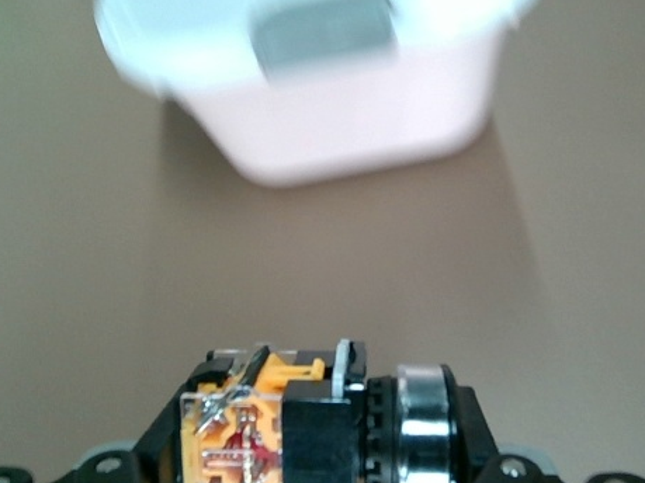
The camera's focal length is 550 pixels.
**Question:** How far into the scene is the spot at (401, 334), counting from the camera, in centimetres? Answer in JSON.
**Answer:** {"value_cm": 32.6}

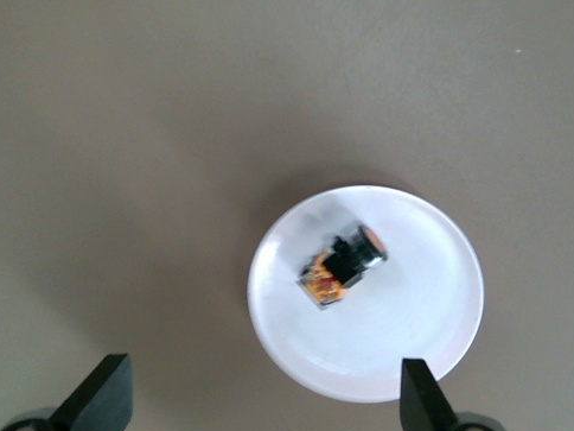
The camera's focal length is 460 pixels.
**Question:** How far into the scene is the spot at (82, 348), counting from the camera, in centimetres? Answer in JSON.
**Answer:** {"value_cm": 43.6}

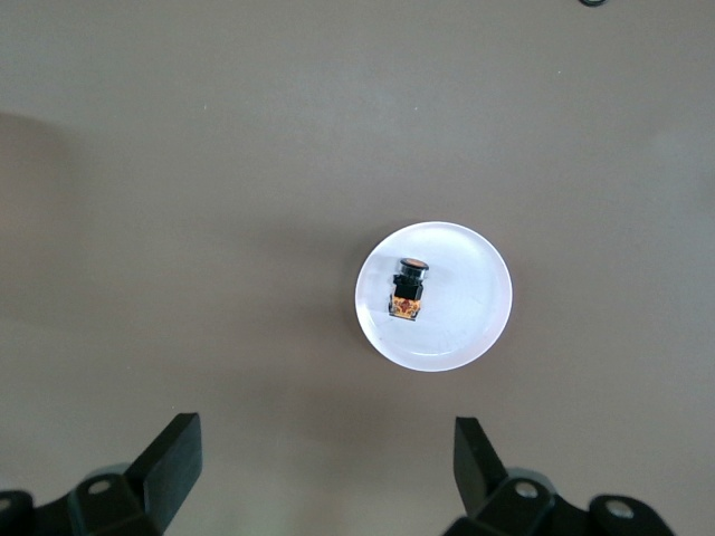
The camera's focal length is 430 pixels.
**Question:** How far into the scene is the spot at (59, 344), counting from the camera, in centimetres? Answer in JSON.
**Answer:** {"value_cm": 56.5}

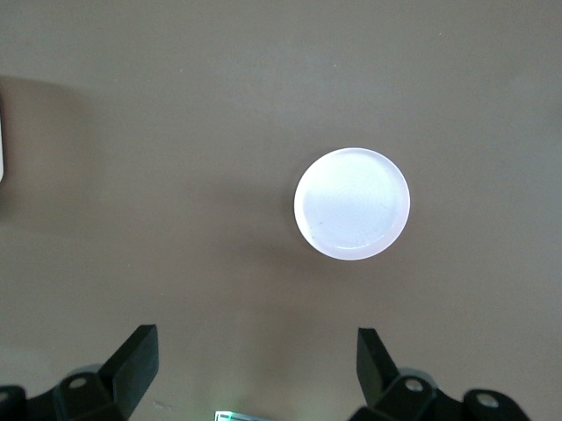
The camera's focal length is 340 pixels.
**Question:** How far into the scene is the spot at (315, 213), counting from the camera, in centimetres? Answer in JSON.
**Answer:** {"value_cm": 56.6}

